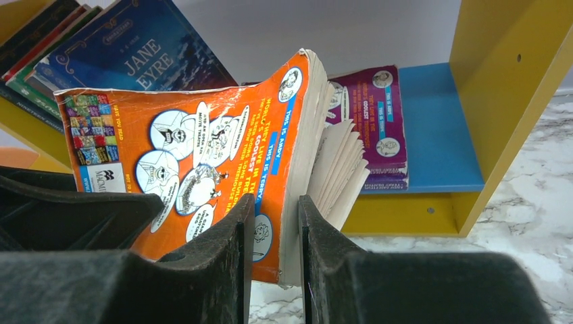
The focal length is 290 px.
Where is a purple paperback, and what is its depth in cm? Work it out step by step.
Location: (367, 101)
Endpoints: (359, 70), (372, 189)
Size in the image = √((372 - 359)² + (189 - 70)²) = 120 px
True size ≈ 14.4 cm
Depth = focal length × true size / size in the image = 290 × 14.4 / 120 = 34.8 cm
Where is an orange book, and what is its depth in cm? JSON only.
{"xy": [197, 148], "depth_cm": 21.0}
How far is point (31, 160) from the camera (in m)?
0.469
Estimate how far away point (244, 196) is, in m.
0.139
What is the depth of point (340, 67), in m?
0.537
